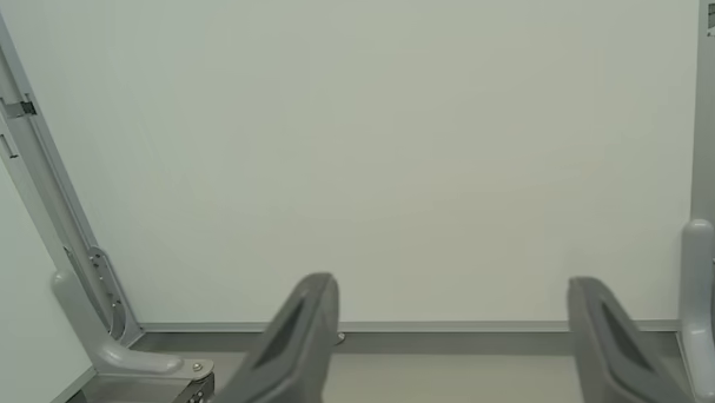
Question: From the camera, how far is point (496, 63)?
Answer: From the lens, point (496, 63) is about 71.9 centimeters away.

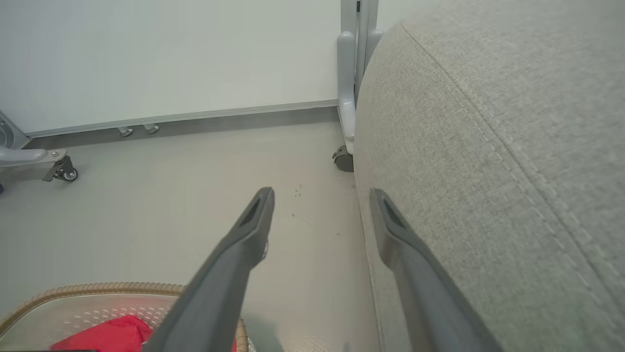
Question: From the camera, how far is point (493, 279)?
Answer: From the lens, point (493, 279) is about 9.7 centimeters away.

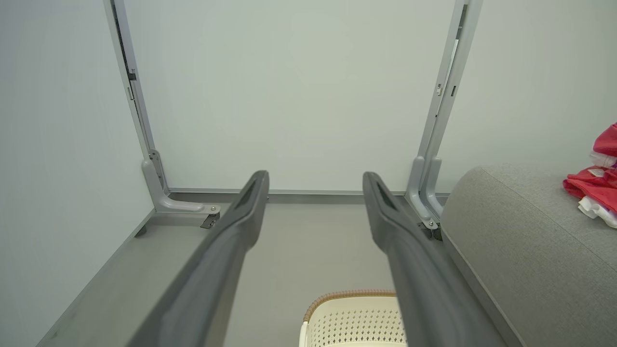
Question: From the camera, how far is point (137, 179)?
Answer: From the lens, point (137, 179) is about 68.6 centimeters away.

